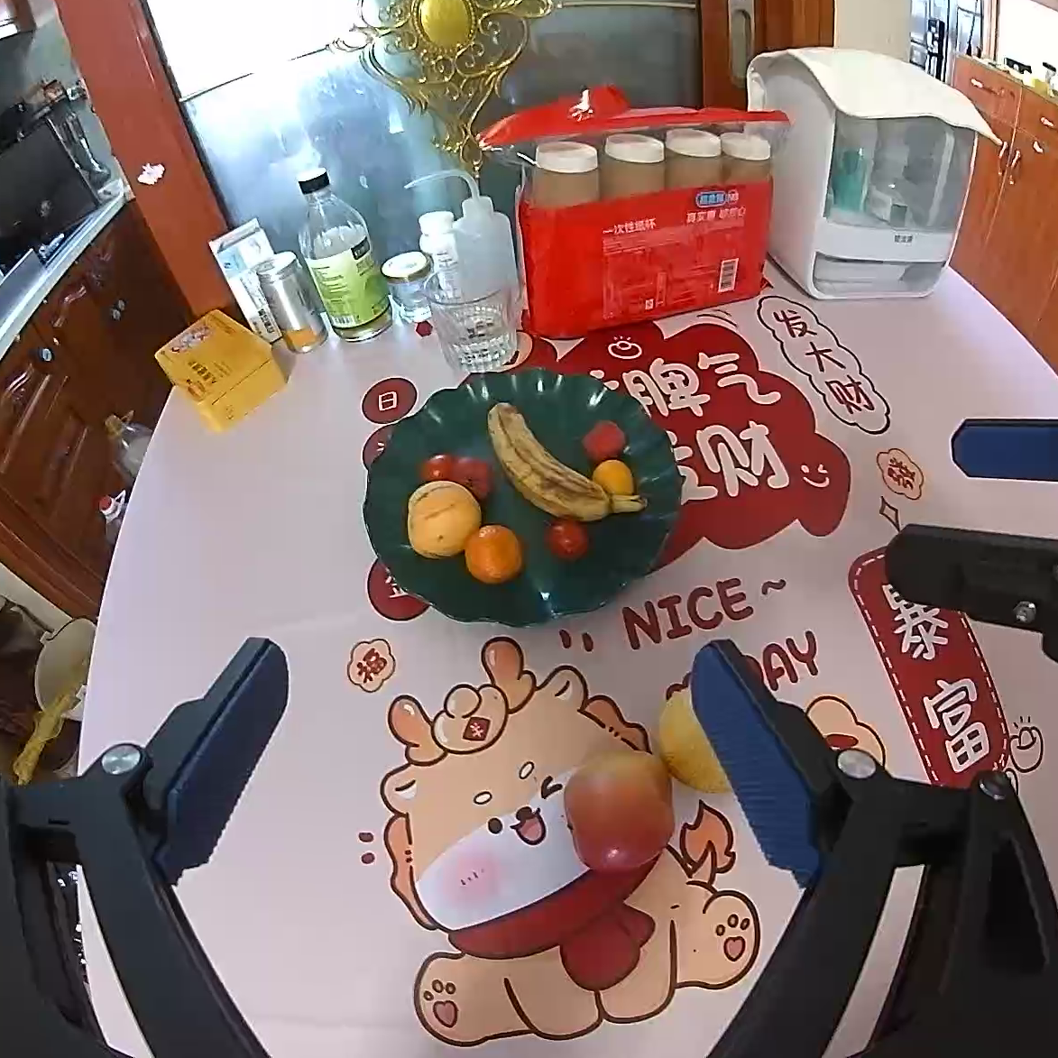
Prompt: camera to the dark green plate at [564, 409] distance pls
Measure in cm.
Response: That's 46cm.

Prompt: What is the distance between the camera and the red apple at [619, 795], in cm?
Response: Somewhere near 24cm.

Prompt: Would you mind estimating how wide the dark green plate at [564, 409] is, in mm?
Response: About 236mm.

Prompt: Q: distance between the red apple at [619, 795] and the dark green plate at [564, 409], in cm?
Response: 31cm or so.

